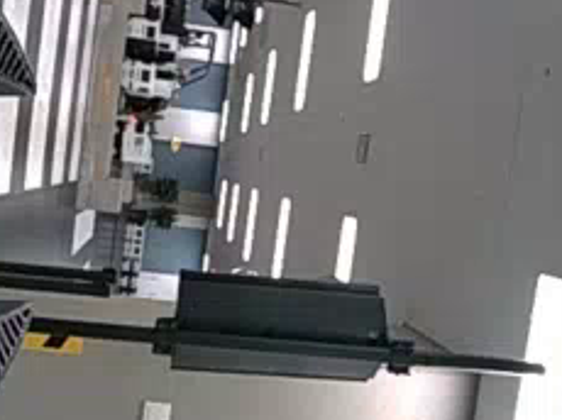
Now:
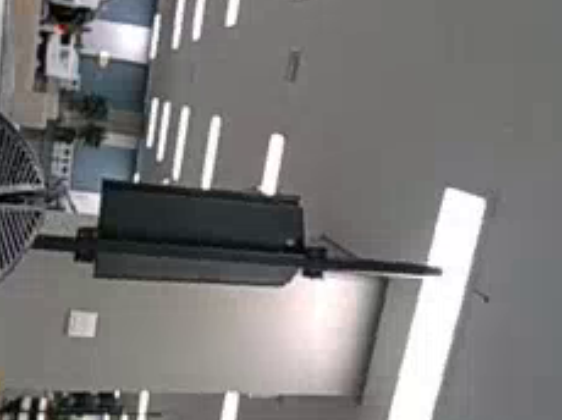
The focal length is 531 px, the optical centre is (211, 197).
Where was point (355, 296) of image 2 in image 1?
[446, 394]
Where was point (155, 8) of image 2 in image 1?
[224, 95]
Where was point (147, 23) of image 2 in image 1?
[217, 108]
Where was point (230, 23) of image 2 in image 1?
[298, 107]
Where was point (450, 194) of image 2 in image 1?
[545, 281]
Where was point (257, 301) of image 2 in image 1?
[340, 395]
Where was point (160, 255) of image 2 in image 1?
[237, 347]
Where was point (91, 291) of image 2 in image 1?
[168, 381]
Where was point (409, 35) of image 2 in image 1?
[485, 116]
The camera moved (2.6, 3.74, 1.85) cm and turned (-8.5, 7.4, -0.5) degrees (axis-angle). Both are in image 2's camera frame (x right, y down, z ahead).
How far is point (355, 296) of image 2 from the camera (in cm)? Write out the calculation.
Match in image 1: (446, 394)
Lens distortion: small
Corrected for the turn = (446, 394) rotated by (8.5, -7.4, 0.5) degrees = (359, 303)
Parallax in y = 303 − 296 = 7 px, too small to triangulate
Estimated depth ≈ 271.5 cm
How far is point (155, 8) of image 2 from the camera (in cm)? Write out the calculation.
Match in image 1: (224, 95)
Lens distortion: small
Corrected for the turn = (224, 95) rotated by (8.5, -7.4, 0.5) degrees = (155, 9)
Parallax in y = 9 − 8 = 1 px, too small to triangulate
Estimated depth ≈ 1089.5 cm
